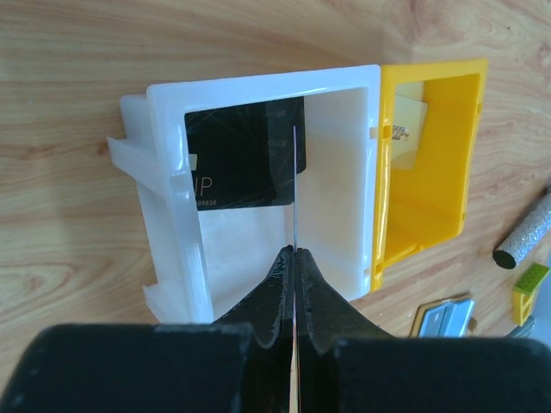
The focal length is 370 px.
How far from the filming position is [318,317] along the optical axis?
7.9 centimetres

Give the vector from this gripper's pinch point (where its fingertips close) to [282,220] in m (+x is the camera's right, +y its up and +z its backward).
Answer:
(-0.002, 0.008, -0.133)

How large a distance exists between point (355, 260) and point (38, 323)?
180mm

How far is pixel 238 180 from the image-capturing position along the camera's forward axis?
0.211 metres

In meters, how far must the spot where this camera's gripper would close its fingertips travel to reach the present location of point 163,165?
0.060

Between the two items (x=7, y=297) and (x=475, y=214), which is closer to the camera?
(x=7, y=297)

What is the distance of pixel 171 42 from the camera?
202 millimetres

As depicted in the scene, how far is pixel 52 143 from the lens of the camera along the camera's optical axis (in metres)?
0.183

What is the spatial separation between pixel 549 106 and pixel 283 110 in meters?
0.559

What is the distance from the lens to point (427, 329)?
0.488 meters

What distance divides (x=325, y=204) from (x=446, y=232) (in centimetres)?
13.4

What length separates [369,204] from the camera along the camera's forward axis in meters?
0.216

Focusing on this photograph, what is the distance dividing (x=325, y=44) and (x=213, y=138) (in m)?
0.124

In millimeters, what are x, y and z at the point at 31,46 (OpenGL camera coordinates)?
(-106, 70, -168)

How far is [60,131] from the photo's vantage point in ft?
0.601

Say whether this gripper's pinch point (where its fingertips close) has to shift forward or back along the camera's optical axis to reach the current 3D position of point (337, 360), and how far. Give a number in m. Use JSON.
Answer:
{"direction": "back", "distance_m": 0.112}

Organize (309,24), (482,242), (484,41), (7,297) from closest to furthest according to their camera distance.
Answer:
(7,297), (309,24), (484,41), (482,242)

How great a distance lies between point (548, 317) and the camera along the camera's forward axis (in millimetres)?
872

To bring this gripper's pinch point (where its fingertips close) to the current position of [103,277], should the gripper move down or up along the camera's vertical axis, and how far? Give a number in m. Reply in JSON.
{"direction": "down", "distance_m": 0.021}

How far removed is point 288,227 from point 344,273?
0.060m

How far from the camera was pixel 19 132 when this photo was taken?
0.174 meters

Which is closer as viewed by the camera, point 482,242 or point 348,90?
point 348,90

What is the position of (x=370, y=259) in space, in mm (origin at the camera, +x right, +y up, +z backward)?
(60, -33, -232)

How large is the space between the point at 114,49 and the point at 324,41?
141 millimetres

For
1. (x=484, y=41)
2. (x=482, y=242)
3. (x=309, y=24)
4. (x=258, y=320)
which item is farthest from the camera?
(x=482, y=242)

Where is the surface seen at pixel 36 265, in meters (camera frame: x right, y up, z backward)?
(-0.120, -0.030, -0.194)

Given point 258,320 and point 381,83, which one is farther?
point 381,83
